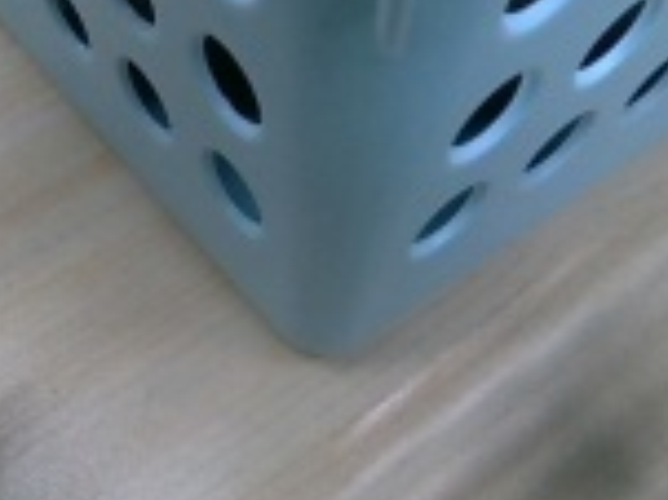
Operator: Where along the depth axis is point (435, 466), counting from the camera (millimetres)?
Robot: It's about 107 millimetres away.
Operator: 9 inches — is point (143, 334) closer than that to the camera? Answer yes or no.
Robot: yes
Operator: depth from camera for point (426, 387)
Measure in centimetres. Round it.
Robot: Roughly 11 centimetres from the viewpoint.
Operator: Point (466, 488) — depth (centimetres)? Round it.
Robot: The depth is 11 centimetres.
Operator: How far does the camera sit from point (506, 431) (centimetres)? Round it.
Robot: The depth is 11 centimetres.
